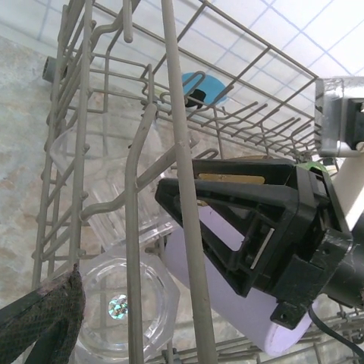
Measured at the fingertips, my distance to the lilac cup at pixel <231, 303> is 5 in.
